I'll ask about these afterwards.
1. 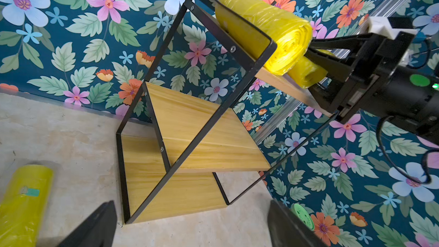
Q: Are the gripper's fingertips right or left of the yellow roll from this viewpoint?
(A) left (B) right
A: (B)
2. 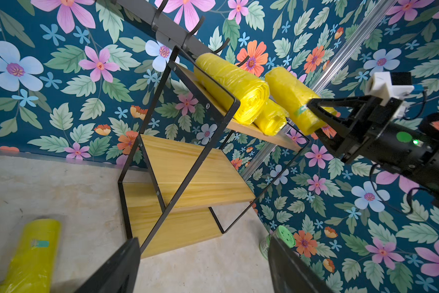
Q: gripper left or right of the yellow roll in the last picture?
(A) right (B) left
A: (B)
